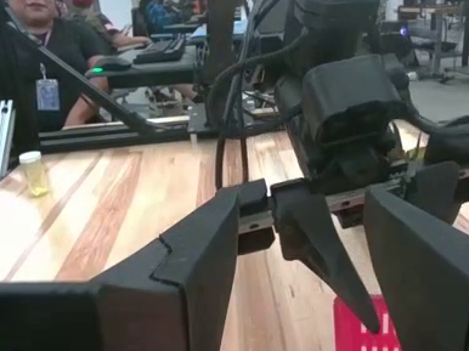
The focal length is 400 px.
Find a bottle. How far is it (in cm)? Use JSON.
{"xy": [29, 158], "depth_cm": 57.6}
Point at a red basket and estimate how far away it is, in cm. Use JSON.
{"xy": [345, 332], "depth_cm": 25.6}
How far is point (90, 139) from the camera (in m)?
0.763
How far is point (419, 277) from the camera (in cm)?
7.6
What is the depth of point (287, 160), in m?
0.641
